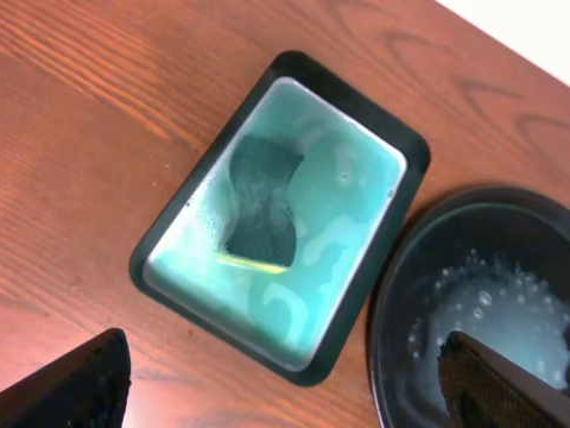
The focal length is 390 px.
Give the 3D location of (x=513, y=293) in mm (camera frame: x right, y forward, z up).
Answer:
(249, 417, -86)

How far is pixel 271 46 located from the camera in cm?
41.5

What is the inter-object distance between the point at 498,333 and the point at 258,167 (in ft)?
0.996

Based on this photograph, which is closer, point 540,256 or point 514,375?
point 514,375

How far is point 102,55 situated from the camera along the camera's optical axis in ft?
1.197

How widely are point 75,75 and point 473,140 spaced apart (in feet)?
1.414

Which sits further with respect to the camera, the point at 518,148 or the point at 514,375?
the point at 518,148

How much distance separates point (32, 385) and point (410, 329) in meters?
0.363

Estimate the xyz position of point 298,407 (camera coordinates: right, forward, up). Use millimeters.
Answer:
(12, 337, -170)

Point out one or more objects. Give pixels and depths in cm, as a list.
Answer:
- rectangular teal dish [354,156]: 40.3 cm
- black round tray [401,358]: 36.7 cm
- dark green sponge [261,201]: 33.8 cm

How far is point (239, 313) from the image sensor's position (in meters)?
0.338

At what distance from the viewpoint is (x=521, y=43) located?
496 mm

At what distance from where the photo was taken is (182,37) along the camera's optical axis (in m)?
0.390

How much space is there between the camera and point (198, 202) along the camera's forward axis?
349 mm

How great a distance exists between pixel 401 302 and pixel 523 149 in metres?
0.261

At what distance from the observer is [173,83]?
0.377m

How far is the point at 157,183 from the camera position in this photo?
0.351 m

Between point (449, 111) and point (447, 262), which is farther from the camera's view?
point (449, 111)
